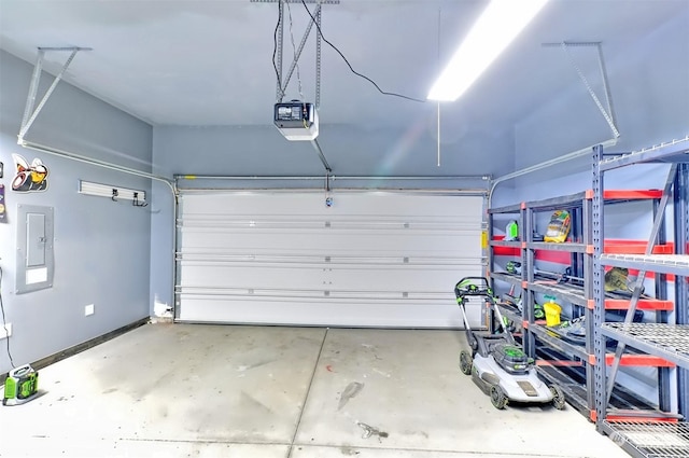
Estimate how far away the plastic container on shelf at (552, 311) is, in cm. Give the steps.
Endpoints: (549, 295), (555, 326)
Actual span ≈ 29.4 cm
Span in pixels = √((555 - 549)² + (326 - 295)²) = 32 px
Focal length ≈ 310 px
Depth = focal length · actual span / span in pixels = 310 · 29.4 / 32 = 284.8 cm
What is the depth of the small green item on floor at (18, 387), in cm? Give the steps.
Endpoints: (20, 365), (20, 404)
Actual span ≈ 30.2 cm
Span in pixels = 404 - 365 = 39 px
Depth = focal length · actual span / span in pixels = 310 · 30.2 / 39 = 240.1 cm
